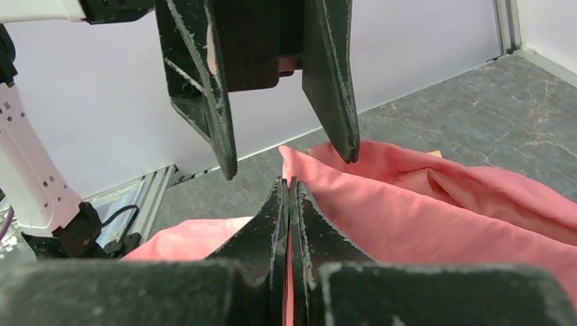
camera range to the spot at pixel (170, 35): 7.5 inches
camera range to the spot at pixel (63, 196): 20.8 inches
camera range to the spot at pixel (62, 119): 32.3 inches
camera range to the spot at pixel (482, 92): 25.3 inches
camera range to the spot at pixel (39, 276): 1.4 inches
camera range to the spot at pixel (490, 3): 28.2 inches
